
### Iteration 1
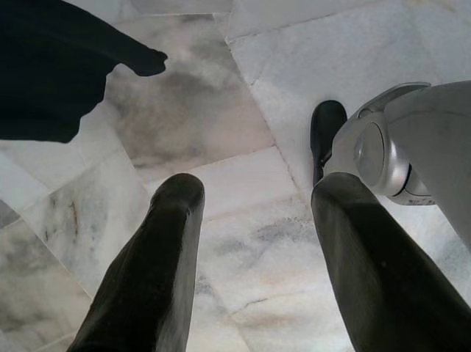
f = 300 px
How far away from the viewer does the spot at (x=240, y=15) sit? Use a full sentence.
The distance between the camera and the spot at (x=240, y=15) comes out to 53.8 cm.
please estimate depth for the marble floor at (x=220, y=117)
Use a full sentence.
The marble floor at (x=220, y=117) is at a depth of 57.6 cm.
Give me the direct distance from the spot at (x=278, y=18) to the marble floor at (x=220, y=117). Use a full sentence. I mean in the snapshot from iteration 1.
The straight-line distance between the spot at (x=278, y=18) and the marble floor at (x=220, y=117) is 20.8 cm.

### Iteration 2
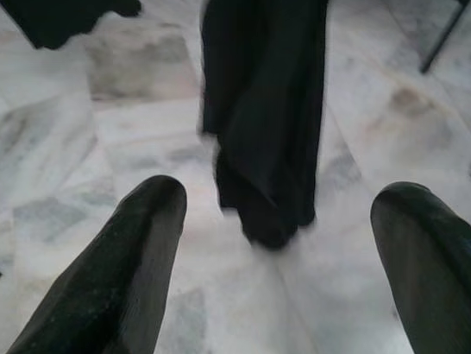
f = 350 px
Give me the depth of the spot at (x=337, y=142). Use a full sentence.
The spot at (x=337, y=142) is at a depth of 89.3 cm.
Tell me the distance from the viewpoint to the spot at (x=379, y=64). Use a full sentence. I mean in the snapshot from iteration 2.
From where the picture was taken, the spot at (x=379, y=64) is about 98.2 cm away.
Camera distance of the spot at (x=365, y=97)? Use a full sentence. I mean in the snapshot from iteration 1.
The spot at (x=365, y=97) lies at roughly 53.8 cm from the camera.
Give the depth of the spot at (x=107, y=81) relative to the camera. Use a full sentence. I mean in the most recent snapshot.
Along the camera's viewing axis, the spot at (x=107, y=81) is 100.5 cm out.
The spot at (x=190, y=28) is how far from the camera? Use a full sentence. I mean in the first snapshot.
The estimated depth of the spot at (x=190, y=28) from the camera is 55.3 cm.
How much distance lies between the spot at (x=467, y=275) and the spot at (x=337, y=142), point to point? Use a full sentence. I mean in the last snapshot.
Measured in 3D, the distance from the spot at (x=467, y=275) to the spot at (x=337, y=142) is 87.1 cm.
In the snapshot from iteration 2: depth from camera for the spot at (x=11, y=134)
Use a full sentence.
The spot at (x=11, y=134) sits 97.3 cm from the camera.
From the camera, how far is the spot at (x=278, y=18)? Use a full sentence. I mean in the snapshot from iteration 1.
Measured from the camera, the spot at (x=278, y=18) is 53.1 cm away.
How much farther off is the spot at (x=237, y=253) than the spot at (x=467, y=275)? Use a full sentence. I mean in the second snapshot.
Depth-wise, the spot at (x=237, y=253) exceeds the spot at (x=467, y=275) by 71.8 cm.
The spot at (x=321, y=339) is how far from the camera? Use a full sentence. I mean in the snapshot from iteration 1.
The scene depth at the spot at (x=321, y=339) is 63.9 cm.
